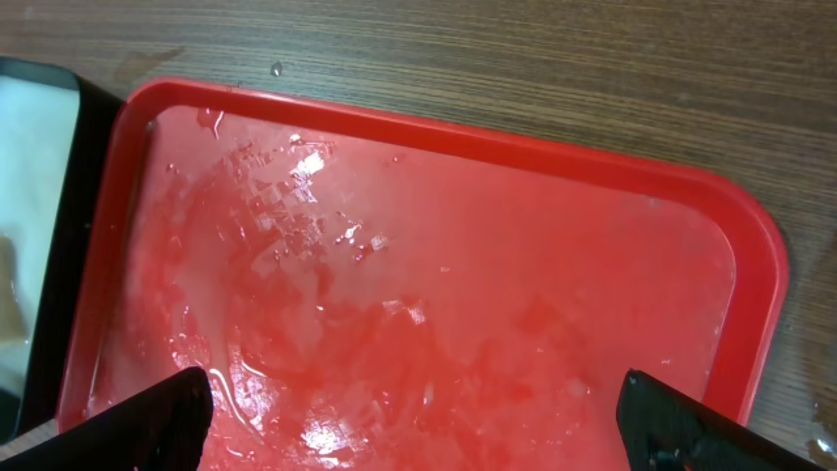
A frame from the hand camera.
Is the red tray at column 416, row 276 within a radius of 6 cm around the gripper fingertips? no
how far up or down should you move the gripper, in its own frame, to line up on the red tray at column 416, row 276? 5.3 cm down
